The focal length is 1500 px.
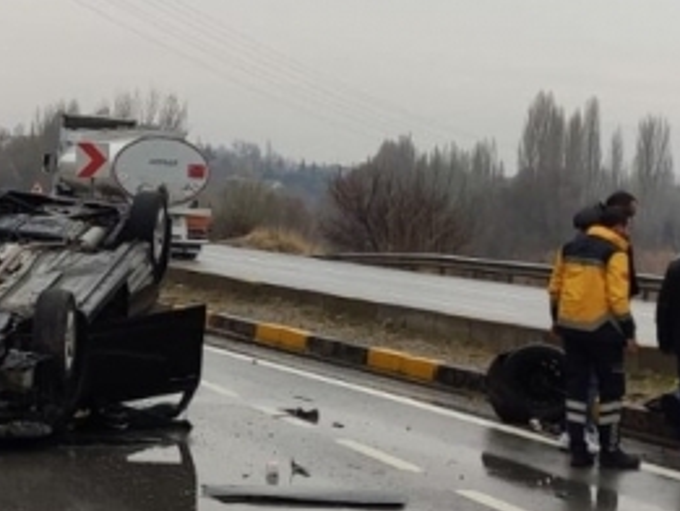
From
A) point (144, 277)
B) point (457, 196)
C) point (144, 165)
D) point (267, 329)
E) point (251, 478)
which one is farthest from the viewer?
point (457, 196)

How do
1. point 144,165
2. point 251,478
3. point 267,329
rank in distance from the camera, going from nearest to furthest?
1. point 251,478
2. point 267,329
3. point 144,165

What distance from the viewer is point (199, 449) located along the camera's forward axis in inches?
399

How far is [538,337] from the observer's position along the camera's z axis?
15920mm

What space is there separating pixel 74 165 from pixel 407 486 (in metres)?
23.6

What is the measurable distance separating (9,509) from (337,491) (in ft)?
6.63

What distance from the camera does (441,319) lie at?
1814cm

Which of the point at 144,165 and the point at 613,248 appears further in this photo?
the point at 144,165

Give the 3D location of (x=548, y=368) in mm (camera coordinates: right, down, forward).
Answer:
(1727, 939, 12362)

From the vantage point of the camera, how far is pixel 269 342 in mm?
18829

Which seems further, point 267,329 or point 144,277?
point 267,329

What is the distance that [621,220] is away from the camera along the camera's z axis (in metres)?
10.5

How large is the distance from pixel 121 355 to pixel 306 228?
64.0 metres

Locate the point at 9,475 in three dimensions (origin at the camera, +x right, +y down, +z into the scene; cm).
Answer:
(-195, 130, 876)

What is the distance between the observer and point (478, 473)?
32.4 feet

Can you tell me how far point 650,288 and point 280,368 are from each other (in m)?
19.1

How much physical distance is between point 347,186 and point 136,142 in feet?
103

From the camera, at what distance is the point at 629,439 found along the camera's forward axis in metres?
12.2

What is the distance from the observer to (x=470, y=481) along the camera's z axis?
31.3 feet

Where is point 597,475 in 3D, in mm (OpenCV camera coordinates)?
(1743, 1486, 10031)

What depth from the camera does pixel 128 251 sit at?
35.7ft

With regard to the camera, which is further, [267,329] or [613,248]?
[267,329]

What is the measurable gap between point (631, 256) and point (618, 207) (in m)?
0.38
